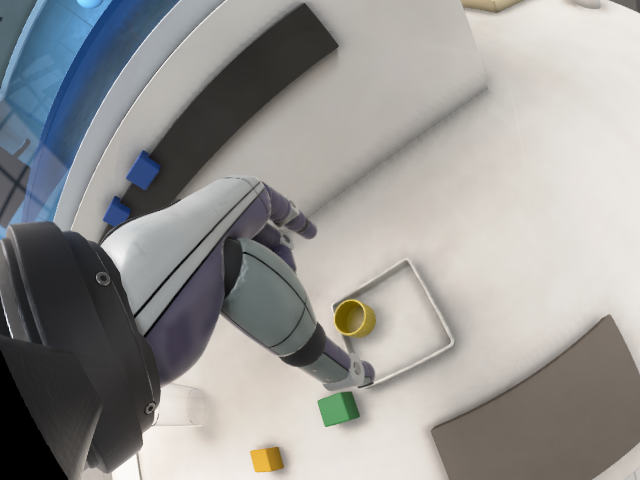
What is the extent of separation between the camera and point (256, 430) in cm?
27.9

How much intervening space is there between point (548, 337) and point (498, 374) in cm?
5.4

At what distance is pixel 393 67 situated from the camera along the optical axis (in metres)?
0.250

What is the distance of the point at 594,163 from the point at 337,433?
40.2 cm

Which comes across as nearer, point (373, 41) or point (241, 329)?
point (241, 329)

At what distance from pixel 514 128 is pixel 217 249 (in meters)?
0.349

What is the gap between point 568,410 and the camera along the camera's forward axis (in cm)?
10.6

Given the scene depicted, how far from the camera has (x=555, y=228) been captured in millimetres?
183

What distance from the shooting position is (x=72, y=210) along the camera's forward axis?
259mm

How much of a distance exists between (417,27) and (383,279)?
287 millimetres

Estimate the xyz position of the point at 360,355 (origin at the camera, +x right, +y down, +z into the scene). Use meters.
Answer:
(0.041, 0.118, 0.252)

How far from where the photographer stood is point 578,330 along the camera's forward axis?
0.452 ft

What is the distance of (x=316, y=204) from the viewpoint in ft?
1.237

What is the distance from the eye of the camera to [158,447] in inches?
14.84

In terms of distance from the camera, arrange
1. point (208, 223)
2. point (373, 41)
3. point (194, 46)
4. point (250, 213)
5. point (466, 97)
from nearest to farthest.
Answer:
point (208, 223), point (250, 213), point (194, 46), point (373, 41), point (466, 97)

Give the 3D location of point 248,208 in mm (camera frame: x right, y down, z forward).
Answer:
(-28, -12, 102)

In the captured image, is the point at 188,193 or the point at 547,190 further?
the point at 188,193

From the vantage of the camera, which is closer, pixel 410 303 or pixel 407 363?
pixel 407 363

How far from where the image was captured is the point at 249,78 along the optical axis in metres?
0.219

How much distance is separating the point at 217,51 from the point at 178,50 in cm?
3.9

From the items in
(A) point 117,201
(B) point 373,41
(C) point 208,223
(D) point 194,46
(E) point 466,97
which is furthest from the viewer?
(E) point 466,97

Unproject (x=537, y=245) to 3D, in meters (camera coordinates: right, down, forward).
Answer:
(0.204, 0.005, 0.191)

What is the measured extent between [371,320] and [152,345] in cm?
22.7
